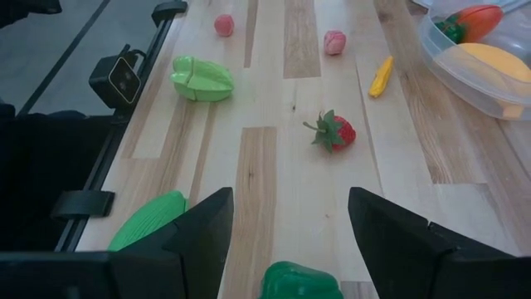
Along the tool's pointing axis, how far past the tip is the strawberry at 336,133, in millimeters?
~140 millimeters
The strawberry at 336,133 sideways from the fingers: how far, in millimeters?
right 53 millimeters
